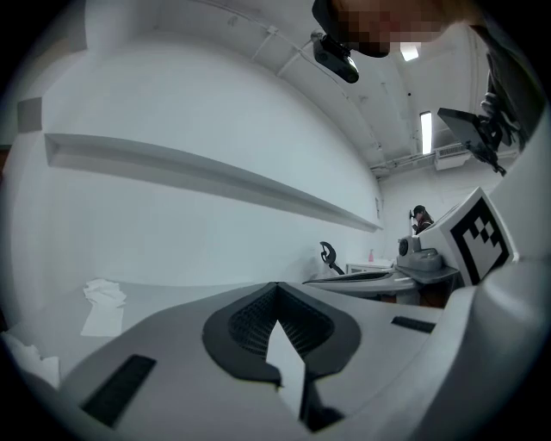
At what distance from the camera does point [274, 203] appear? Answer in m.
1.047 meters
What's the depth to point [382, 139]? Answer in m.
2.063 meters
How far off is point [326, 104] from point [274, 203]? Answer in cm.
186.2 centimeters
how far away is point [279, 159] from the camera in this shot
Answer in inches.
36.9 inches
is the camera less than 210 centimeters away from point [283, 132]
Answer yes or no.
Yes
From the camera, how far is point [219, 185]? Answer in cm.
80.2 centimeters
